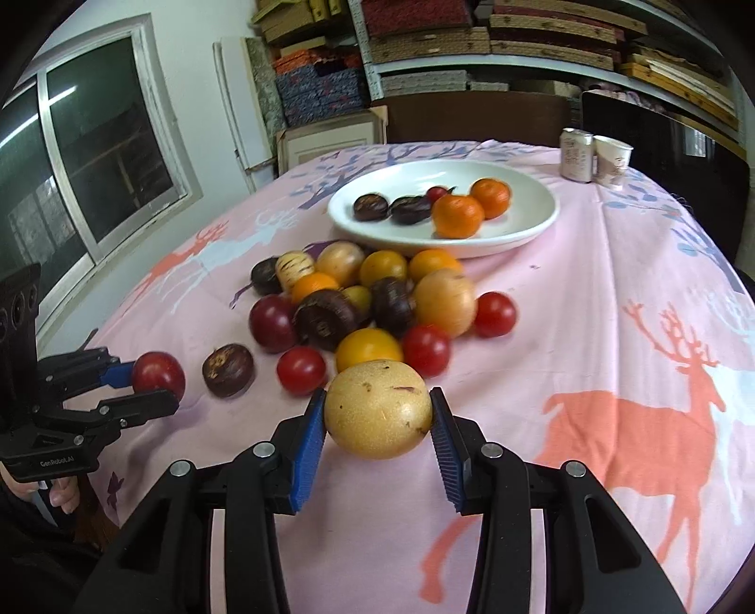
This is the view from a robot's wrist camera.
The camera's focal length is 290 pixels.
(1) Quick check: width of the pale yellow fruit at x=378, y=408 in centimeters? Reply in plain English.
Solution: It's about 4.1 cm across.
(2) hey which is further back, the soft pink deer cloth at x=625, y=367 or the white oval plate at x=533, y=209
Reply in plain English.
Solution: The white oval plate is more distant.
